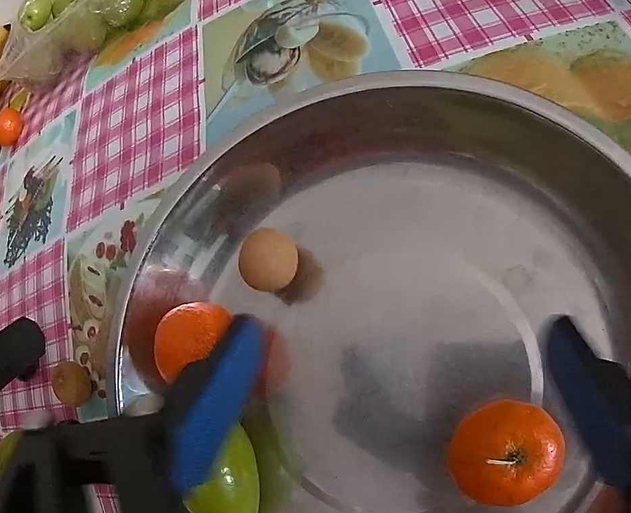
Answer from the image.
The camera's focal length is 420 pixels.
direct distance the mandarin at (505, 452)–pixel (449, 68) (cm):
16.9
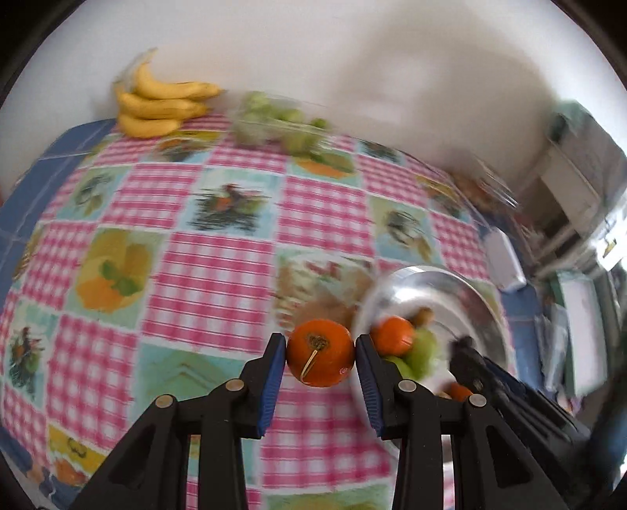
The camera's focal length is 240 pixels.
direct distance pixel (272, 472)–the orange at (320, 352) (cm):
14.6
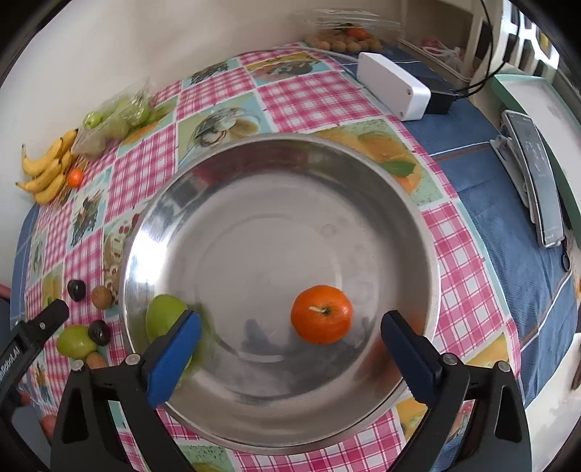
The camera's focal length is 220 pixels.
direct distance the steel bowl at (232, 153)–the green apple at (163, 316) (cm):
14.1
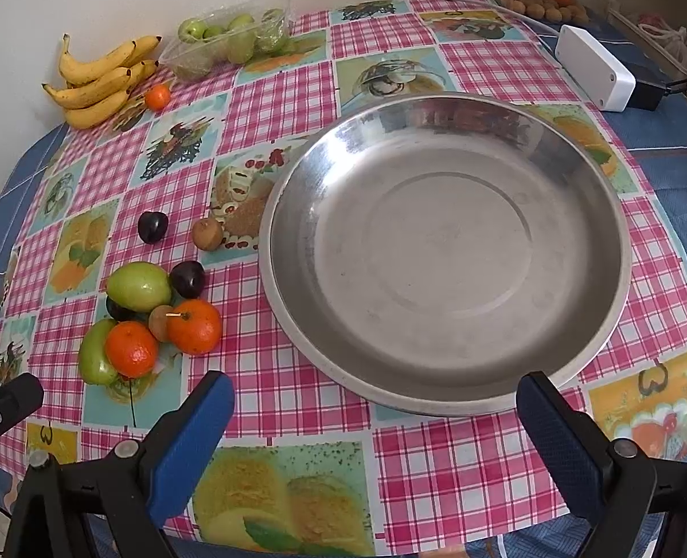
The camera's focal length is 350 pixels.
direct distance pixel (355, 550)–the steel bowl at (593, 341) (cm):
16.8
